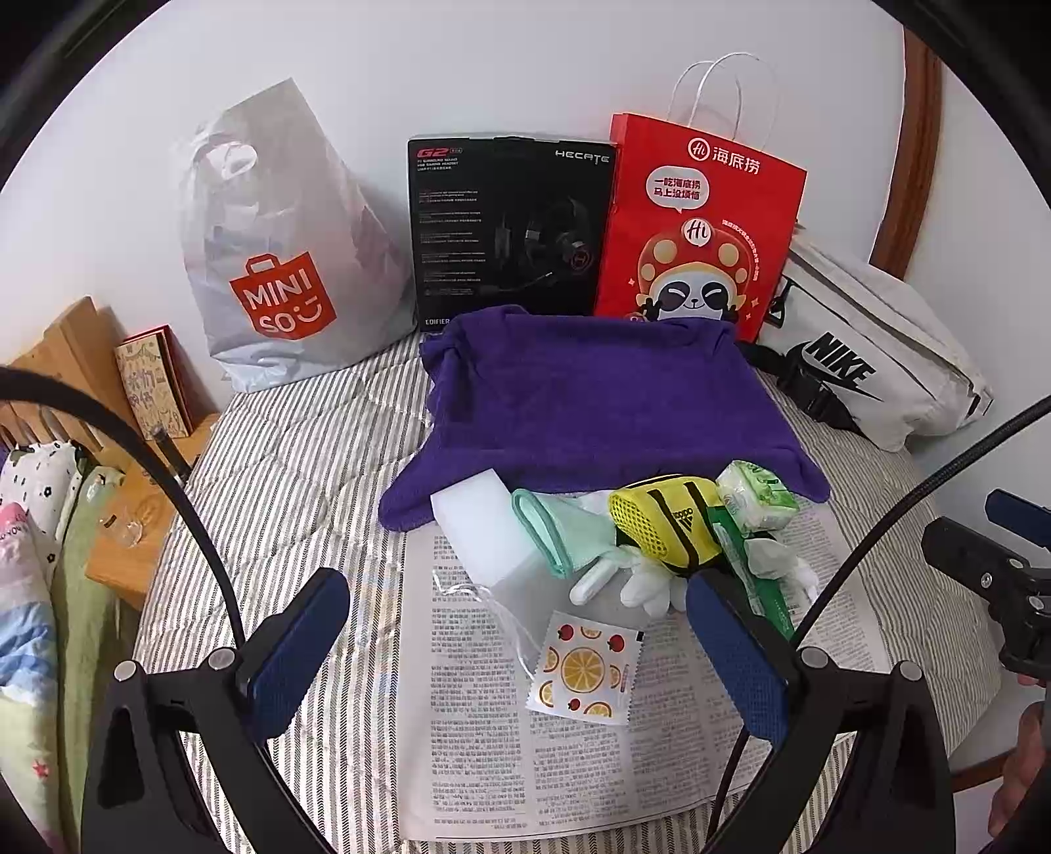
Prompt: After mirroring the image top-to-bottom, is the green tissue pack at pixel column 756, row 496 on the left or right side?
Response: Right

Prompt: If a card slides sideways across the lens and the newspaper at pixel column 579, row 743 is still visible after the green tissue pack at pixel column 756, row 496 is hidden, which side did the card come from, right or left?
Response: Right

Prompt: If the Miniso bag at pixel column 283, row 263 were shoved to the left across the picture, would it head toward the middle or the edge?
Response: The edge

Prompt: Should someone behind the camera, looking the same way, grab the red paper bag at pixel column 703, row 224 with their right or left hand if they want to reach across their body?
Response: Left

